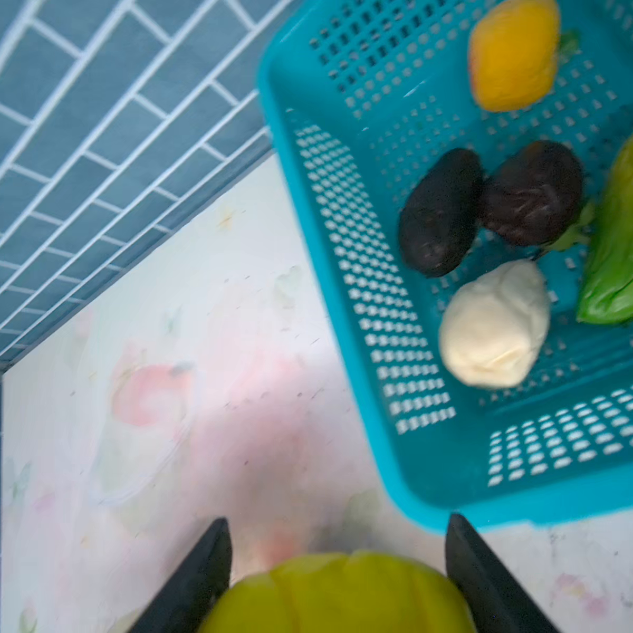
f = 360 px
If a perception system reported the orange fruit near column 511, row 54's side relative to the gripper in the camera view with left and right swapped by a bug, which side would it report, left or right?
left
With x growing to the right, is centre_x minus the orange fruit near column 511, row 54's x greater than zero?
no
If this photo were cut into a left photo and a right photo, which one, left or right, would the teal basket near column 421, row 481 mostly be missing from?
left
